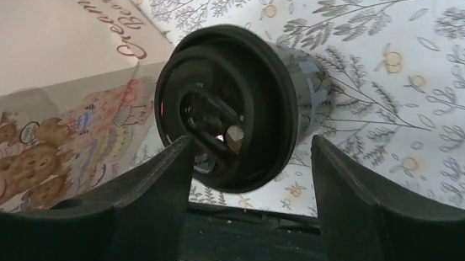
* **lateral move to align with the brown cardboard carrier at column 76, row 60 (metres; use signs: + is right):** -0.128
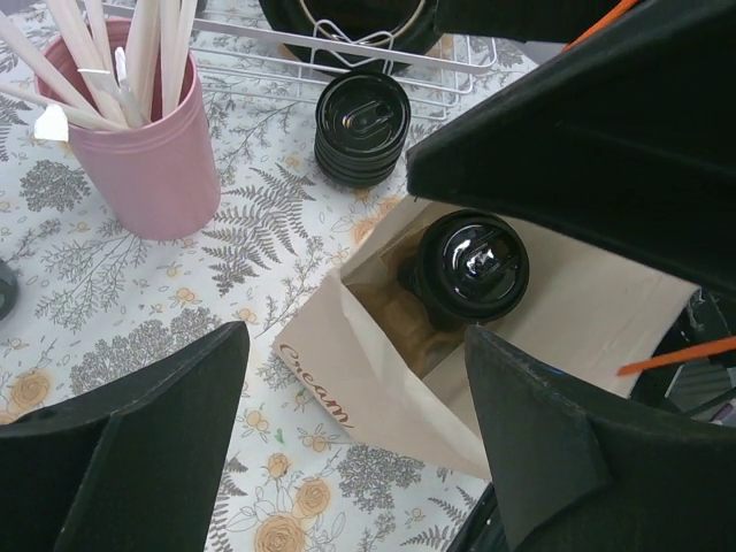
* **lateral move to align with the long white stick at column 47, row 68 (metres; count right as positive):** -0.207
